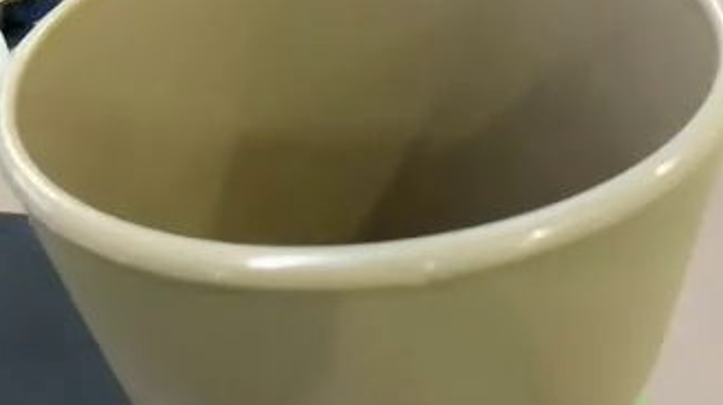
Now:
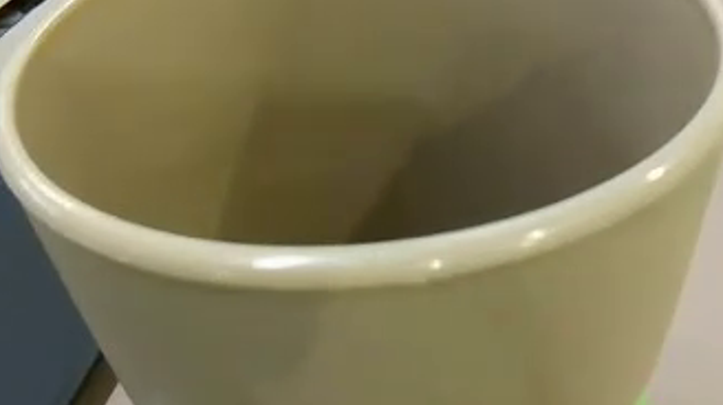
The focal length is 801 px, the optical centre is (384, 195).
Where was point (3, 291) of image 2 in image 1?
[78, 352]
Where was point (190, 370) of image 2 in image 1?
on the gripper
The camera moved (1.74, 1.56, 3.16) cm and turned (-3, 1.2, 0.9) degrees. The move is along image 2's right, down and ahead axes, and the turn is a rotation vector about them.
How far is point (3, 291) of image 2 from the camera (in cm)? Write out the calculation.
Match in image 1: (78, 352)
Lens distortion: too large to triangulate
Depth ≈ 32.9 cm
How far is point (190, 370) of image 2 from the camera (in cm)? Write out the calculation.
Match in image 1: it moves with the camera, so can't triangulate
Depth ≈ 6.8 cm
